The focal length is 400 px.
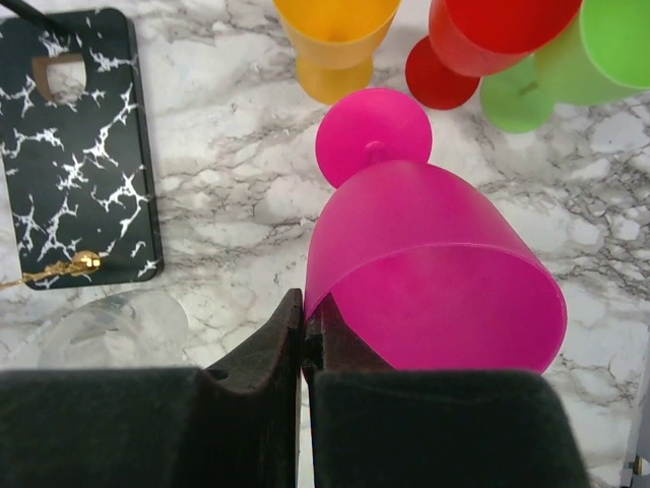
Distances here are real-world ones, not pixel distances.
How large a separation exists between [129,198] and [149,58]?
141 mm

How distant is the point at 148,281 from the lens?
0.400 meters

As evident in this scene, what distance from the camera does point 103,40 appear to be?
0.374m

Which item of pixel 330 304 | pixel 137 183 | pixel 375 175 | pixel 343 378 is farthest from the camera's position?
pixel 137 183

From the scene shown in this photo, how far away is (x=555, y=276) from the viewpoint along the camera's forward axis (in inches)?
16.20

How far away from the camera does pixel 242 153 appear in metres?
0.402

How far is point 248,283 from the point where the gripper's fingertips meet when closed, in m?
0.278

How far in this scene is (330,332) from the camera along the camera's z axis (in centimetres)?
9.9

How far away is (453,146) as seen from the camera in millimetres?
399

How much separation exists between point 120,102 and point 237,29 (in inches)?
5.24

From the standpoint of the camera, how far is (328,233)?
137 mm

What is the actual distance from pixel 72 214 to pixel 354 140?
1.004ft

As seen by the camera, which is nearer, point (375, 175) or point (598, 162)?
point (375, 175)

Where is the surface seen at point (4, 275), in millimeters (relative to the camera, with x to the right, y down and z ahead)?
(-341, 31, 418)

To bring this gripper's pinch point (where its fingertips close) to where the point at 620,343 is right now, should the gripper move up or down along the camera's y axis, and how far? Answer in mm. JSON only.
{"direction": "down", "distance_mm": 84}

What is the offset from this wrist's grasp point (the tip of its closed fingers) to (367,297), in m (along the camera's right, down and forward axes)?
(0.025, 0.005, 0.031)

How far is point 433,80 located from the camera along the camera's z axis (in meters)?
0.386

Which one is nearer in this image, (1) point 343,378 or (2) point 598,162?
(1) point 343,378

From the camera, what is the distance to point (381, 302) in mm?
181

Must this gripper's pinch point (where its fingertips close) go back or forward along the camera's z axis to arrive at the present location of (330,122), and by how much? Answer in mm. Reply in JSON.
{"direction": "forward", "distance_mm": 94}

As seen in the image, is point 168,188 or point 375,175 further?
point 168,188

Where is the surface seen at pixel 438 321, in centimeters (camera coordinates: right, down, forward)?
(4.8, 3.3, 17.2)

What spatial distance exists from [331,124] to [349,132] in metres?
0.012

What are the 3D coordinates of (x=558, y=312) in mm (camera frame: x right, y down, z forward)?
(74, 21, 127)

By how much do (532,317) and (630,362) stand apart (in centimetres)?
38.7

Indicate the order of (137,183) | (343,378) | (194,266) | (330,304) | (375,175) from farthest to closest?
(194,266) → (137,183) → (375,175) → (330,304) → (343,378)

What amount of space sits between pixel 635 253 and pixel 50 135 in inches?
23.57
